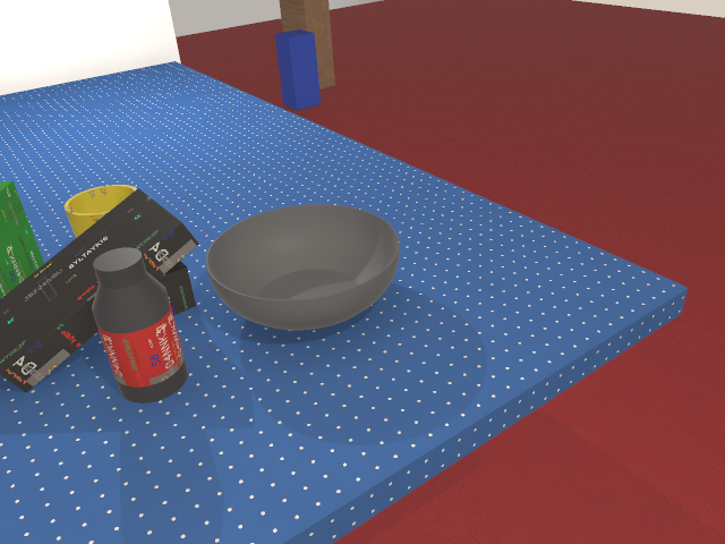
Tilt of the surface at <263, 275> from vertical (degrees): 58
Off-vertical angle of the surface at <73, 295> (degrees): 67
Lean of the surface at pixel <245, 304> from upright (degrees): 6
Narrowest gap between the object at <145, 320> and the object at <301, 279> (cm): 4
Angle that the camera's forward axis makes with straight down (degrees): 58
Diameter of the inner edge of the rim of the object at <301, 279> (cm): 15
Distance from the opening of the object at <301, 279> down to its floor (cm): 5
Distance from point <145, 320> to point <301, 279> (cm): 17
